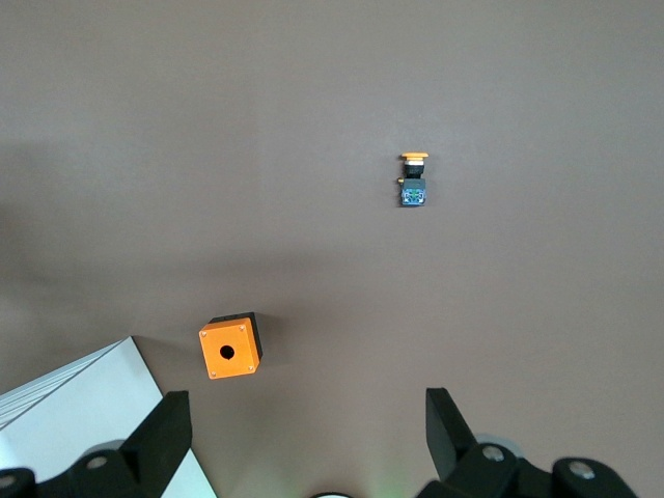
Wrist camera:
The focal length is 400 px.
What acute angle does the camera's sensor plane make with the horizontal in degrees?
9°
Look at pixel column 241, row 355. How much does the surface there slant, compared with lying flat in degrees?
1°
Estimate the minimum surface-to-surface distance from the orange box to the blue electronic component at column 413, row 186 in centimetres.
28cm
